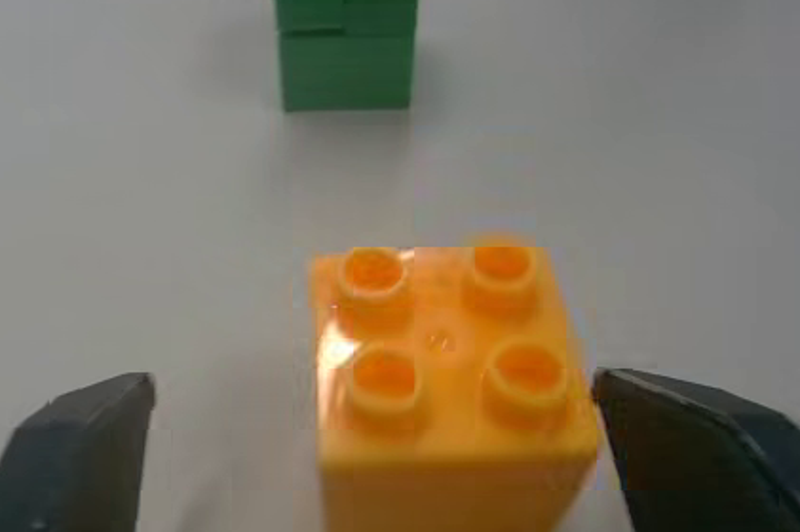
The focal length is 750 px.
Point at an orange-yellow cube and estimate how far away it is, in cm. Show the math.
Location: (458, 428)
Edges: (318, 415), (589, 402)
Size in pixels = √((589 − 318)² + (415 − 402)²) = 271 px
True size ≈ 3.0 cm
Distance from the camera = focal length × true size ÷ size in pixels = 750 × 3.0 ÷ 271 = 8.3 cm
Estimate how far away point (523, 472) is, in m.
0.083
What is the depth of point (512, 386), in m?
0.080
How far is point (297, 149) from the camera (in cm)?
17.4
